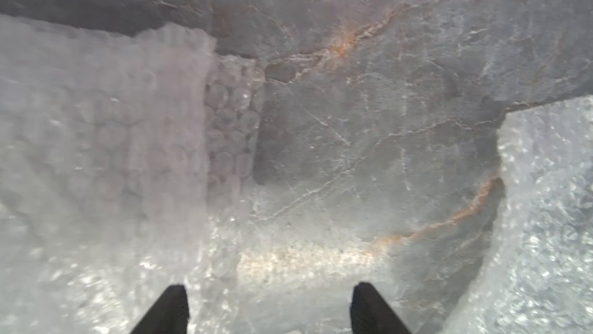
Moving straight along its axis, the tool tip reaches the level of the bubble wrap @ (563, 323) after 5.3 centimeters.
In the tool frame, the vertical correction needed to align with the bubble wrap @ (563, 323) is 9.7 centimeters down.
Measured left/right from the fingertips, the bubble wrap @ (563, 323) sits 19.2 centimeters right.
